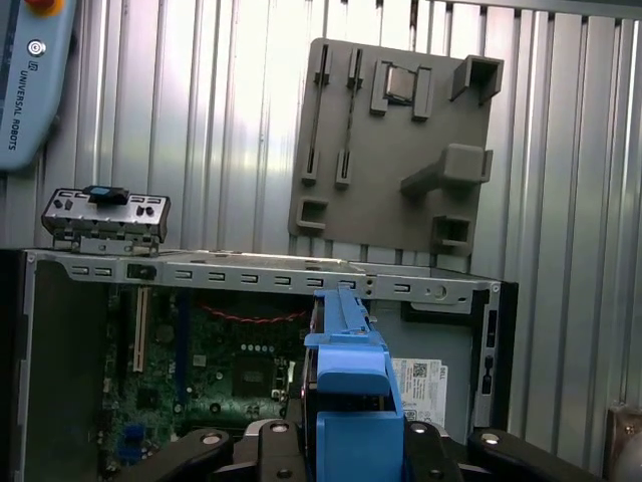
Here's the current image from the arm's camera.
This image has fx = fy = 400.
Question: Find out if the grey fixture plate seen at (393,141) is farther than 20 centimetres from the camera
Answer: yes

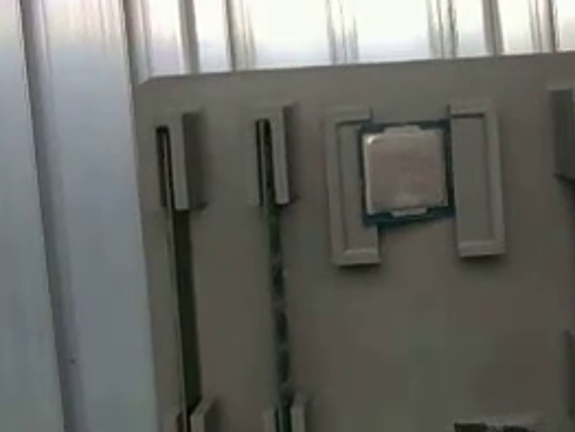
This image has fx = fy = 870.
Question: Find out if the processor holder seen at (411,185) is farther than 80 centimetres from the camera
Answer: no

